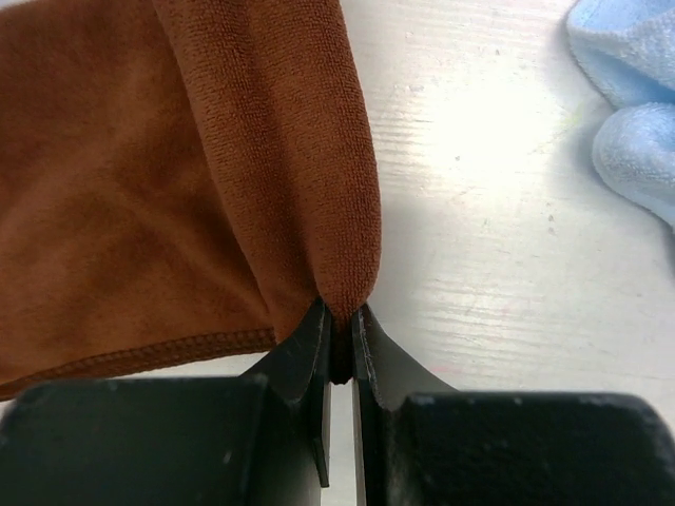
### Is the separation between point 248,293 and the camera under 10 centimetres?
no

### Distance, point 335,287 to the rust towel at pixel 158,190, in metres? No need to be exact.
approximately 0.09 metres

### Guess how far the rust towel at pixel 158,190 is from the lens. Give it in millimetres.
approximately 165 millimetres

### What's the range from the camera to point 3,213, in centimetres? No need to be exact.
approximately 17 centimetres

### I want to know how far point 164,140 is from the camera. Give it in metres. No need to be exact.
approximately 0.16 metres

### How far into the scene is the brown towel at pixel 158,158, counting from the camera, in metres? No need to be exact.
approximately 0.16 metres

